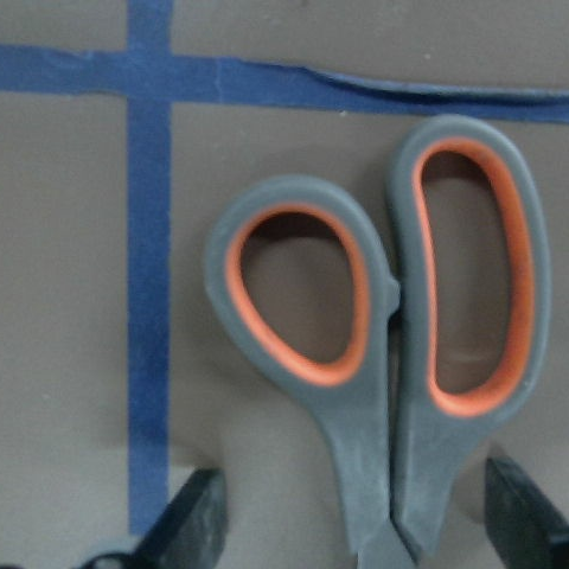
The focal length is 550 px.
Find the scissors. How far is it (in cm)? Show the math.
Position in the image: (392, 512)
Edges: (295, 398), (548, 255)
Size in the image = √((548 − 295)² + (398 − 255)²) = 291 px
Real size ≈ 7.0 cm
Depth = focal length × real size ÷ size in the image = 550 × 7.0 ÷ 291 = 13.2 cm
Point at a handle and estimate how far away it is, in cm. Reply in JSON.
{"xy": [442, 423], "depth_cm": 13.3}
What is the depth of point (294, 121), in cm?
12.8
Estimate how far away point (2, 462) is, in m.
0.138
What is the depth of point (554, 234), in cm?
13.6
